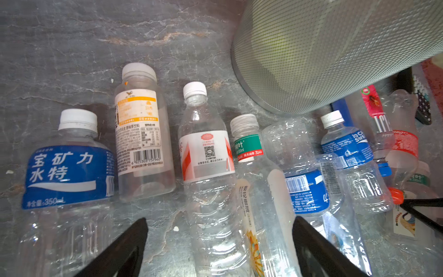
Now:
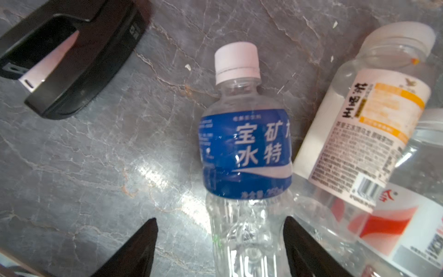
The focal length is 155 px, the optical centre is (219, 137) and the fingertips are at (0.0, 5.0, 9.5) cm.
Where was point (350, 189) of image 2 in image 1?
[130, 163]
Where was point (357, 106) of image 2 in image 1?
[116, 118]
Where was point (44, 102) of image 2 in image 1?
out of view
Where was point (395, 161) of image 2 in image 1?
[150, 131]
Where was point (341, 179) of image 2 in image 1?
[124, 162]
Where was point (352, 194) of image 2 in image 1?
[132, 165]
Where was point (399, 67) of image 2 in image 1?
[123, 88]
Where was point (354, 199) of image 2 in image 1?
[135, 167]
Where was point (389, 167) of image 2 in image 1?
[147, 137]
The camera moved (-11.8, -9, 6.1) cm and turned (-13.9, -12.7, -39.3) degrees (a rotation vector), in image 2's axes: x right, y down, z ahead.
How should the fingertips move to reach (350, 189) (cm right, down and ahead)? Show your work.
Same point in image 1: (130, 163)
Lens distortion: small
Without the rotation = (130, 163) rotated by (13.9, 12.7, 39.3) degrees = (182, 80)
Shift in x = 182 - 350 = -168 px
Pixels from centre = 182 - 219 = -37 px
Depth = (focal length * move right - pixels from centre * move ahead) / shift = (155 * (-11.8) - (-37) * 6.1) / (-168) = (-1829 - (-225.7)) / (-168) = -1603.3 / (-168) = 9.5 cm
Right of the camera: about 8.0 cm
Down from the camera: about 3.0 cm
From the fingertips = (right, down, depth) - fingertips = (8.0, 3.0, 9.5) - (0.0, 5.0, 9.5) = (8.0, -2.0, 0.0) cm
If I closed now, would that point be between the fingertips? no
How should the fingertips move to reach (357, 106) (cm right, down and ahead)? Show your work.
Same point in image 1: (116, 118)
Lens distortion: small
Without the rotation = (116, 118) rotated by (13.9, 12.7, 39.3) degrees = (196, 33)
Shift in x = 196 - 357 = -161 px
Pixels from centre = 196 - 219 = -23 px
Depth = (focal length * move right - pixels from centre * move ahead) / shift = (155 * (-11.8) - (-23) * 6.1) / (-161) = (-1829 - (-140.3)) / (-161) = -1688.7 / (-161) = 10.5 cm
Right of the camera = (x - centre x) * depth / focal length = (357 - 219) * 10.5 / 155 = 9.3 cm
Down from the camera = (y - centre y) * depth / focal length = (106 - 137) * 10.5 / 155 = -2.1 cm
From the fingertips = (right, down, depth) - fingertips = (9.3, -2.1, 10.5) - (0.0, 5.0, 9.5) = (9.3, -7.1, 1.0) cm
If I closed now, would that point be between the fingertips? no
